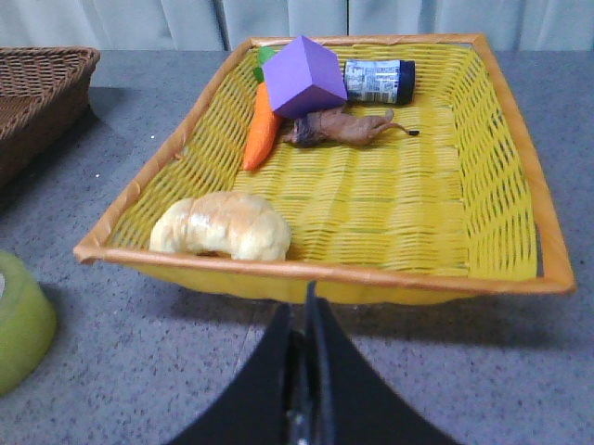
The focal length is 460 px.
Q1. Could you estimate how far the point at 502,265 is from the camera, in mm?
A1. 294 mm

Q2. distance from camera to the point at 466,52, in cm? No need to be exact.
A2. 51 cm

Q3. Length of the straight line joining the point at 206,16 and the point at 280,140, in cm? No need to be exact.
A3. 32 cm

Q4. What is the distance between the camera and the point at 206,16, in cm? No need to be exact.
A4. 70 cm

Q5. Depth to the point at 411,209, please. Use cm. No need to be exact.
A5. 39 cm

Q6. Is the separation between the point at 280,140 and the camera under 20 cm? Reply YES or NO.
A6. NO

